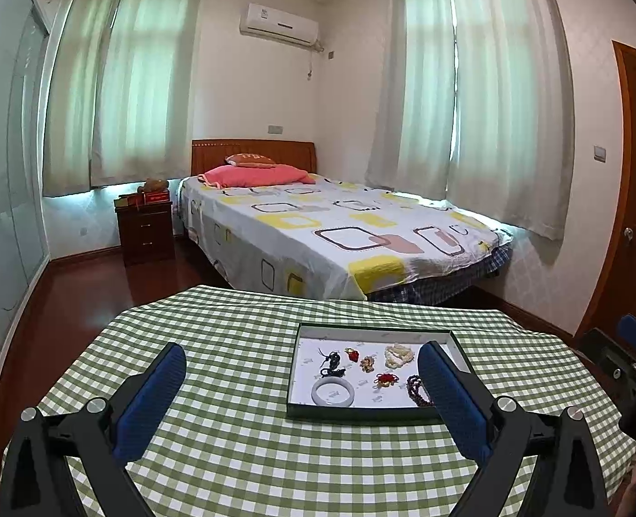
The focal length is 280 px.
### What's the z-distance of point 109,417 from the camera?
5.7 centimetres

### What's the z-distance of point 159,434 from the camera?
30.2 centimetres

### What's the z-distance of point 476,423 from the camera?
6.6 centimetres

### What's the z-distance of the worktop at 256,484 from the camera?
26.3 centimetres

